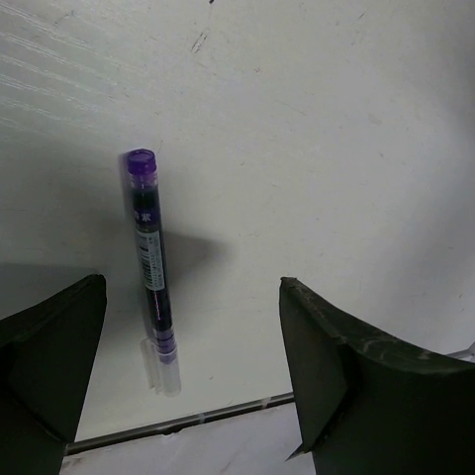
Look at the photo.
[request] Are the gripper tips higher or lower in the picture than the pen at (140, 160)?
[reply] Lower.
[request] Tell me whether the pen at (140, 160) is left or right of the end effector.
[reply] Left.
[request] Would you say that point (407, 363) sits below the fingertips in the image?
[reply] Yes.
